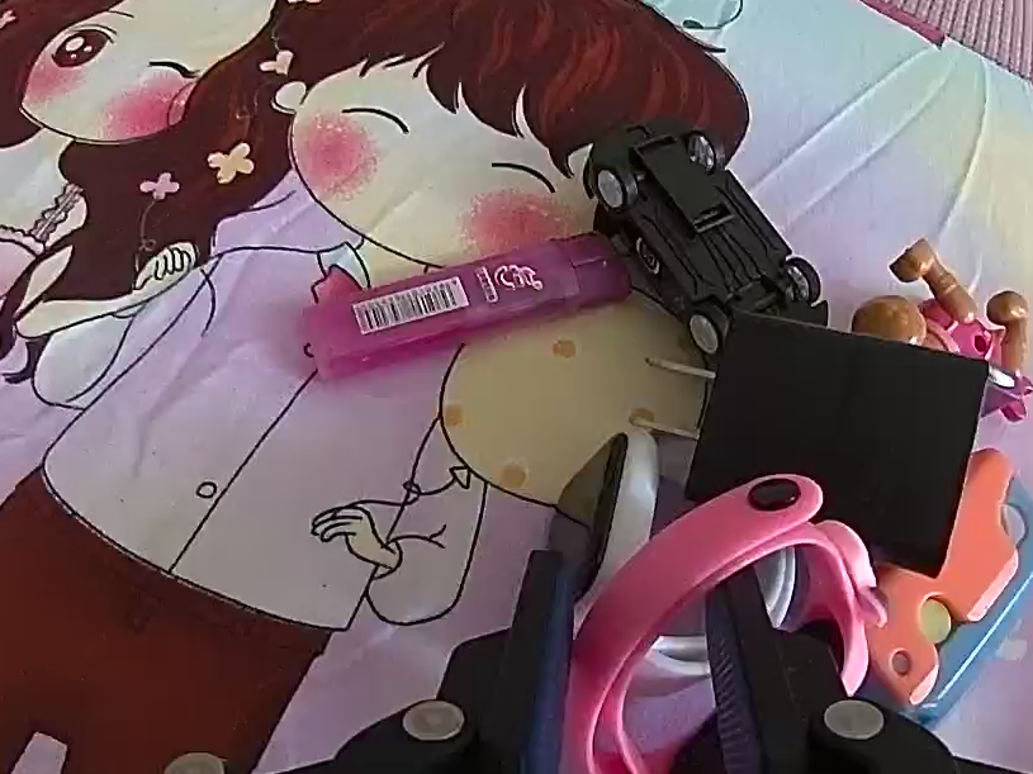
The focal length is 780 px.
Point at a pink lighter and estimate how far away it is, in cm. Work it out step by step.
Location: (446, 308)
Edges: (309, 344), (622, 261)
Apparent size = √((622 − 309)² + (344 − 261)²) = 324 px
Actual size ≈ 8.0 cm
Depth = focal length × actual size ÷ apparent size = 780 × 8.0 ÷ 324 = 19.3 cm
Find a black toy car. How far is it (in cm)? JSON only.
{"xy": [680, 215], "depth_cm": 18.9}
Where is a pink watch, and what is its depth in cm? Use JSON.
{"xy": [721, 536], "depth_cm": 12.0}
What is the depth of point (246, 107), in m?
0.198
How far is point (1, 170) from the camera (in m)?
0.169
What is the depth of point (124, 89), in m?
0.190
